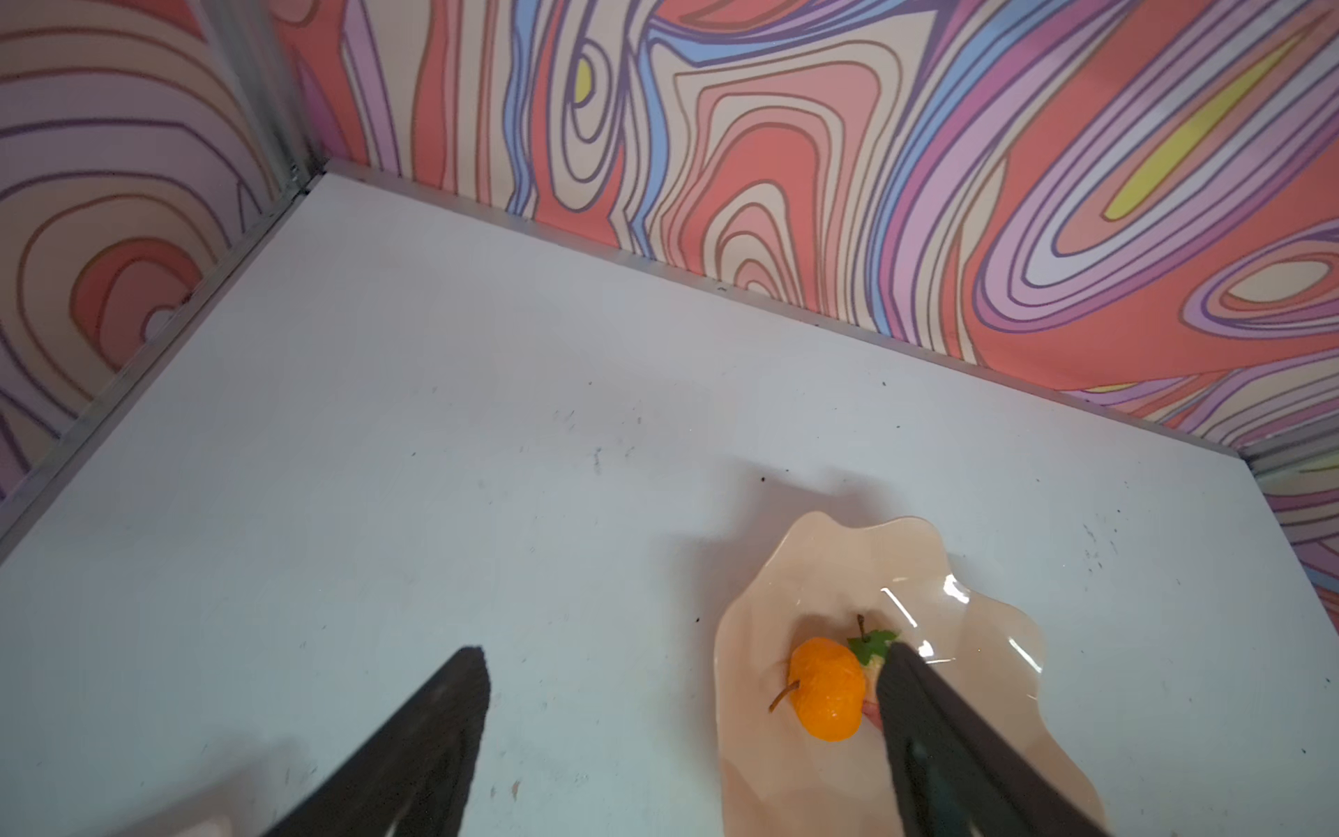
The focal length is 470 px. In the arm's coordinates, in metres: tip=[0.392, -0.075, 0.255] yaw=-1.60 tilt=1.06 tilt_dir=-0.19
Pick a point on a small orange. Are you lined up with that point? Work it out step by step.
Small orange: at (825, 678)
Spot straight below the gripper: (561, 717)
Gap right in the image ≈ 0.155 m
Gap up in the image ≈ 0.018 m
Image right, in the arm's axes = (cos(yaw), sin(yaw)) = (cos(-1.60), sin(-1.60)) = (-0.029, -1.000)
Image up, in the arm's axes = (-sin(yaw), cos(yaw)) = (1.000, -0.029)
Move = gap right × image right + gap up × image up = 0.155 × (-0.029, -1.000) + 0.018 × (1.000, -0.029) = (0.014, -0.156) m
Goal = tip + move = (0.392, -0.075) + (0.014, -0.156) = (0.406, -0.231) m
Distance to move = √(0.014² + (-0.156)²) = 0.157 m
Lined up (within 0.02 m)? 0.157 ≥ 0.02, so no
